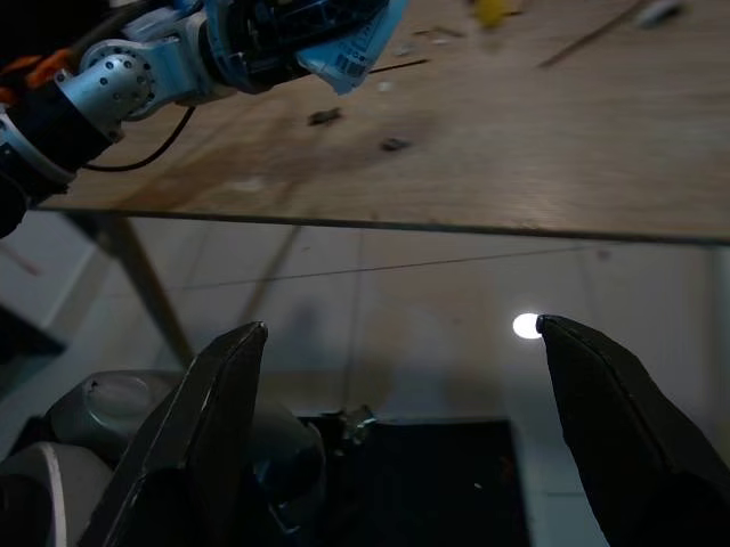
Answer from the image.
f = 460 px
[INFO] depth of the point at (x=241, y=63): 30.6cm
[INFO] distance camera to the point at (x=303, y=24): 27.8cm
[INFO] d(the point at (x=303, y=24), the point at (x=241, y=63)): 5.5cm
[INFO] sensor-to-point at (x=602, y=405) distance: 8.2cm
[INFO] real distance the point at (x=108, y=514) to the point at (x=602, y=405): 7.9cm
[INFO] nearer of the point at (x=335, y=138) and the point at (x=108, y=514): the point at (x=108, y=514)
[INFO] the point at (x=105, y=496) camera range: 6.2cm
